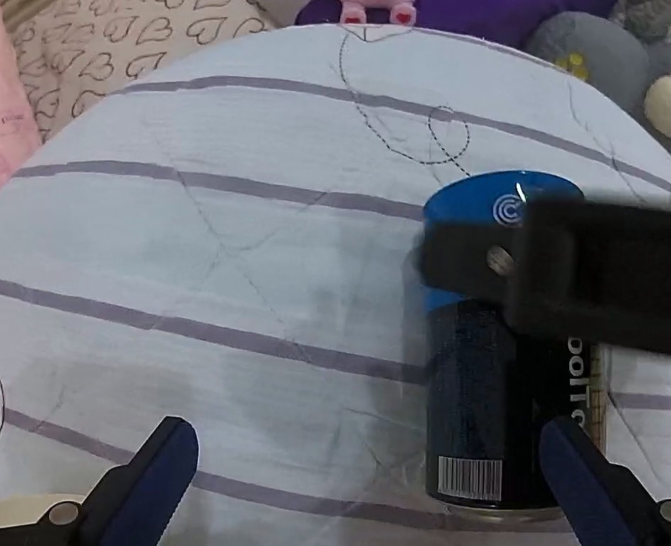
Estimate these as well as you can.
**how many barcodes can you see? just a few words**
just one

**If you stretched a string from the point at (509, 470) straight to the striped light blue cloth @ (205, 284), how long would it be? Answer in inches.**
Around 5.5in.

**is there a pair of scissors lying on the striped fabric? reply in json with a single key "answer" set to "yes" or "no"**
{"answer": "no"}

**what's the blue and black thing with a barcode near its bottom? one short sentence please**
it's a cylindrical can.

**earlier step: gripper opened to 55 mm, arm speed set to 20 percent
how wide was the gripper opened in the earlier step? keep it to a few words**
55 mm

